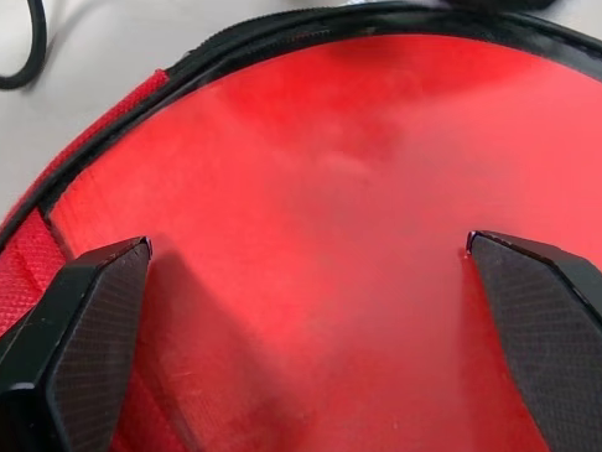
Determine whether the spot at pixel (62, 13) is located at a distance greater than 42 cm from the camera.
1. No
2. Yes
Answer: 1
